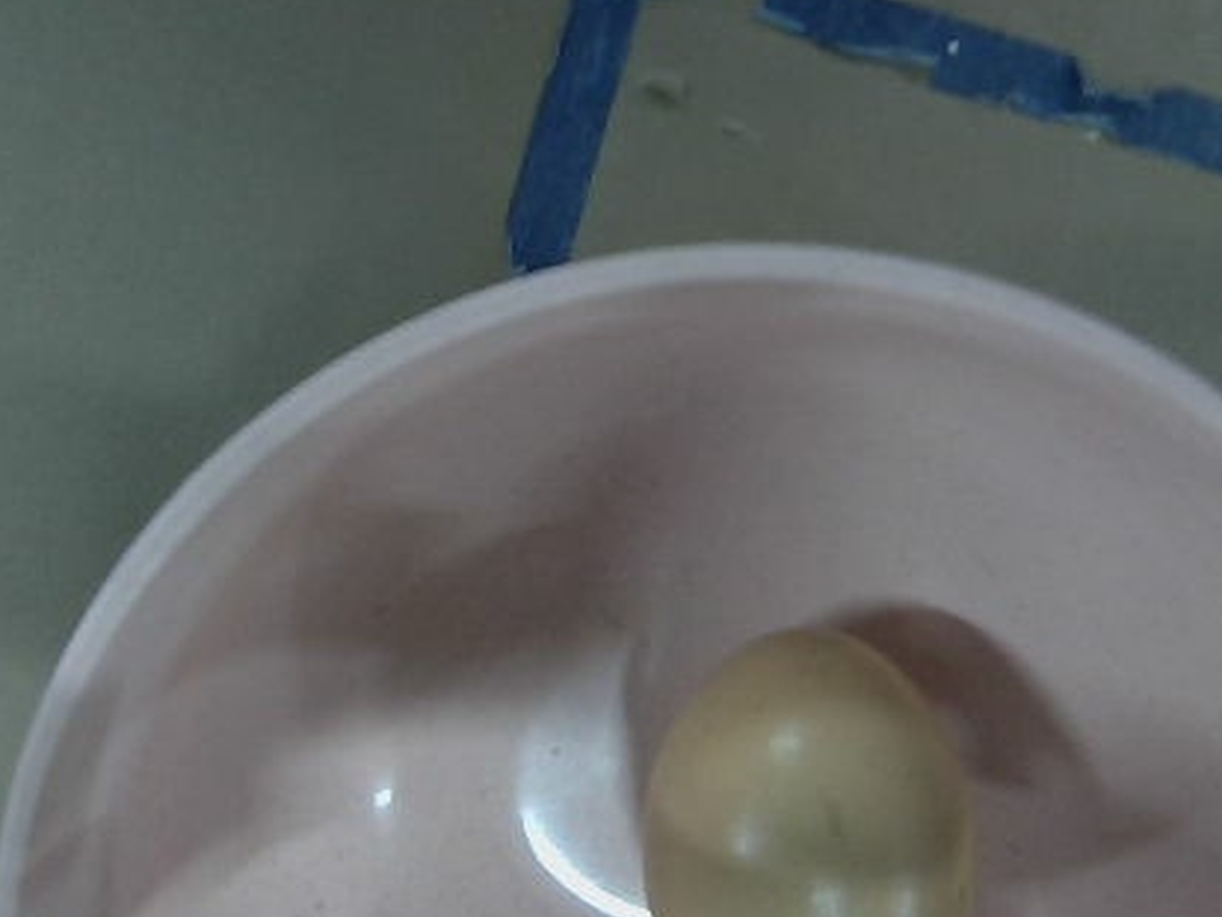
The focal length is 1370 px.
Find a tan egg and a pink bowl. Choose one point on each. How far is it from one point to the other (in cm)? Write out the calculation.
Tan egg: at (806, 841), depth ≈ 16.3 cm
Pink bowl: at (223, 661), depth ≈ 16.1 cm
Offset across the image ≈ 7.2 cm
Depth offset = 16.3 - 16.1 = 0.2 cm
Distance = √(offset across the image² + depth offset²) = √(7.2² + 0.2²) = 7.2 cm
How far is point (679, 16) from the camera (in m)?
0.187
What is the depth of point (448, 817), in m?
0.194
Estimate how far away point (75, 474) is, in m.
0.195
